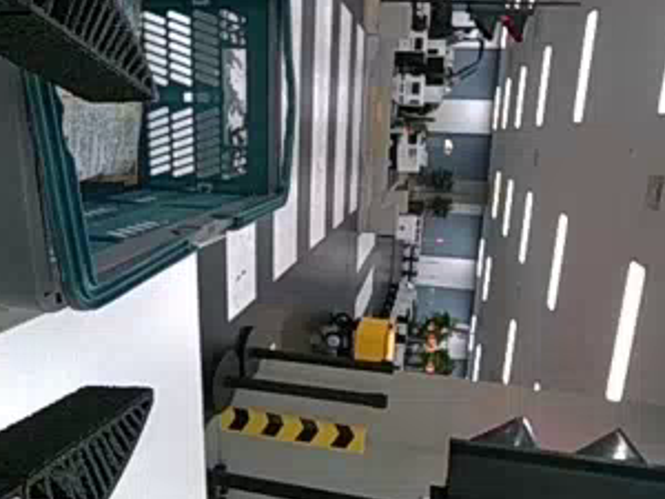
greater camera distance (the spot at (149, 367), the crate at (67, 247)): The spot at (149, 367)
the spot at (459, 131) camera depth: 1253 centimetres
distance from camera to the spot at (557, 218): 637 centimetres
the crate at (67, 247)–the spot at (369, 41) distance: 652 centimetres
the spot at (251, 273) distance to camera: 289 centimetres
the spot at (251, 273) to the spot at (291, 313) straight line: 103 centimetres
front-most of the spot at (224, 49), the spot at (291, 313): The spot at (224, 49)
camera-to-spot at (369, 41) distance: 611 centimetres
